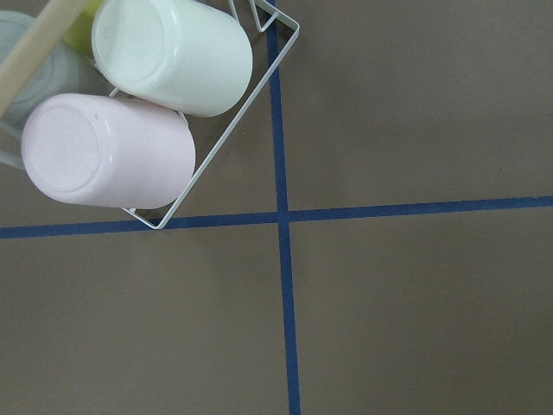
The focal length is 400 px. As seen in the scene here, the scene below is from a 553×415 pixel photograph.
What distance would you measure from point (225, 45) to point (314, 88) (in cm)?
14.3

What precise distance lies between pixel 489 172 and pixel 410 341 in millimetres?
172

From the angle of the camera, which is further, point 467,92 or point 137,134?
point 467,92

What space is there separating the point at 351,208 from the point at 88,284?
24.7cm

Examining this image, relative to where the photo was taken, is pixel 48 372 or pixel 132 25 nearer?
pixel 132 25

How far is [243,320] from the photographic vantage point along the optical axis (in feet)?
1.183

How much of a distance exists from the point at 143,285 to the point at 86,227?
74 mm

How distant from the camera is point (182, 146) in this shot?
0.869ft

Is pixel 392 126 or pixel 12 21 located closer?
pixel 12 21

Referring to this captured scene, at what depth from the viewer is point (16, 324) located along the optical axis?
357 millimetres

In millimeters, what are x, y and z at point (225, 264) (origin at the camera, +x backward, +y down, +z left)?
(-364, 49, 46)

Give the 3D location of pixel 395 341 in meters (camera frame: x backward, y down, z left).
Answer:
(-0.361, 0.119, -0.106)

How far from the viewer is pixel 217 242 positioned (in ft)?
1.199

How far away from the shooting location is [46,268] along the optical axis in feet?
1.186

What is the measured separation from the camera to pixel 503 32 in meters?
0.385

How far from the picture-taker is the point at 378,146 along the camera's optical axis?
14.75 inches

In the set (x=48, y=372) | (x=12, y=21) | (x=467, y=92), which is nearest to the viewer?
(x=12, y=21)

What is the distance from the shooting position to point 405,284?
365mm

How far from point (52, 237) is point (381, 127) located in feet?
1.044

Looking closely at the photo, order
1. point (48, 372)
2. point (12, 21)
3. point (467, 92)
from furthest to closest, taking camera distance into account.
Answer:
point (467, 92)
point (48, 372)
point (12, 21)

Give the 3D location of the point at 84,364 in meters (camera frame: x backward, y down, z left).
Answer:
(-0.356, 0.137, 0.171)

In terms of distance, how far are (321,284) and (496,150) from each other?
0.674 ft

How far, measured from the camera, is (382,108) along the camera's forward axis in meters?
0.378
